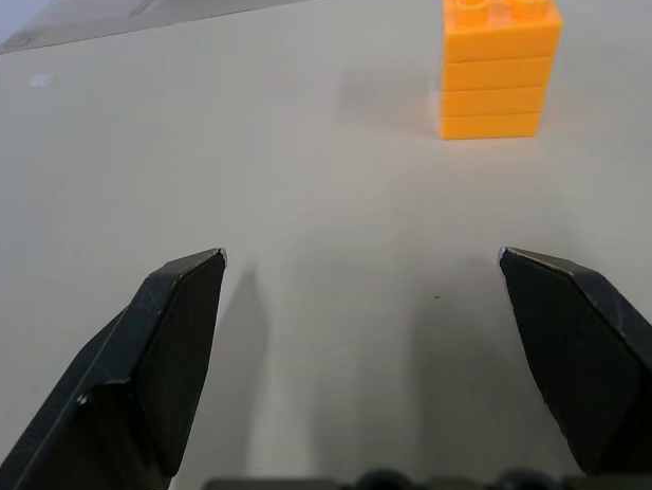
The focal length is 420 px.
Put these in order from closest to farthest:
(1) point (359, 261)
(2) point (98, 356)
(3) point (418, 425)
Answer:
(2) point (98, 356), (3) point (418, 425), (1) point (359, 261)

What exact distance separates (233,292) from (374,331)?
4.4 centimetres

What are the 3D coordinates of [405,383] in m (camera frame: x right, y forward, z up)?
(0.018, 0.097, -0.032)

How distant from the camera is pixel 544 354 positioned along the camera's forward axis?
7.8cm

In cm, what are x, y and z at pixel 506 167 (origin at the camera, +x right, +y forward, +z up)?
(5.9, 13.5, 2.5)

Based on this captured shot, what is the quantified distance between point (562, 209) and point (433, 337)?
0.187 ft

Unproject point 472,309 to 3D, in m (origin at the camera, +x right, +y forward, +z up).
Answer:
(0.037, 0.104, -0.016)

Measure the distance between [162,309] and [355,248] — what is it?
68 millimetres

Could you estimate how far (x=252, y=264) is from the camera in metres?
0.129

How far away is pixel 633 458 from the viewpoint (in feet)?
0.202

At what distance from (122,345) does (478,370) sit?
73mm

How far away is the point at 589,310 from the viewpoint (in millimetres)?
67

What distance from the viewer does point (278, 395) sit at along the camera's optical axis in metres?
0.101

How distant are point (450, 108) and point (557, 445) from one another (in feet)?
0.334

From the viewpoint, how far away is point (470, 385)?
0.092 meters

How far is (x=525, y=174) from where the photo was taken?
5.20 inches

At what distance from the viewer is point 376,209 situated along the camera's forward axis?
0.134 meters

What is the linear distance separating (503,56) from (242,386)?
0.388 ft

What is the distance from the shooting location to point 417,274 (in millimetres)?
115

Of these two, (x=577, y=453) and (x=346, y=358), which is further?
(x=346, y=358)

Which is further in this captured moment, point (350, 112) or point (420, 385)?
point (350, 112)

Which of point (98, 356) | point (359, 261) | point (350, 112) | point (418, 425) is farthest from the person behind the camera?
point (350, 112)

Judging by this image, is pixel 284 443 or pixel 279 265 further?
pixel 279 265
